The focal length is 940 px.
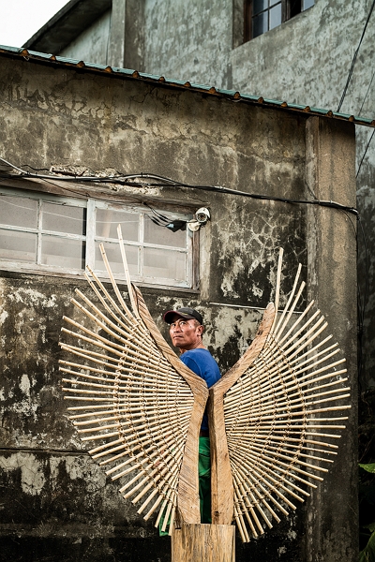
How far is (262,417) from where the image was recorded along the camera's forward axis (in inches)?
201

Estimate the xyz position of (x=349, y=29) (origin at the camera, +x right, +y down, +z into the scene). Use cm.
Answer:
(193, -300, 1114)

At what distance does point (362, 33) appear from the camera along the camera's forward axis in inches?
430

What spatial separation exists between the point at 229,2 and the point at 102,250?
8428 millimetres

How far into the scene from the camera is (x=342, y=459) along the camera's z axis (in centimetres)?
834

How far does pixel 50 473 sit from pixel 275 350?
2.90 metres

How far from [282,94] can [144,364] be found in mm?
7727

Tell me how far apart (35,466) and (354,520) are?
2.94 meters

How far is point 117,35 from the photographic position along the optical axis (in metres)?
13.9

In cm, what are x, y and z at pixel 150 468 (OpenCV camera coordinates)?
(-19, 97, 484)

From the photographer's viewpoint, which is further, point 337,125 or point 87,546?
point 337,125

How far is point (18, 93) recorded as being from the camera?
778cm

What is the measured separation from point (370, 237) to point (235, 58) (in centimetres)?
357

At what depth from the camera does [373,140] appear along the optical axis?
420 inches

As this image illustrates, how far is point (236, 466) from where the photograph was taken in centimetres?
504

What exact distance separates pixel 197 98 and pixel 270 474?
428cm

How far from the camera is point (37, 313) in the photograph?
7535 millimetres

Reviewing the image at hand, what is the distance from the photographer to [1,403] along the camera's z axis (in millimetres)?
7312

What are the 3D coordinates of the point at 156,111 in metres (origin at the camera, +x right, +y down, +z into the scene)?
(-0.28, -1.50, 8.31)
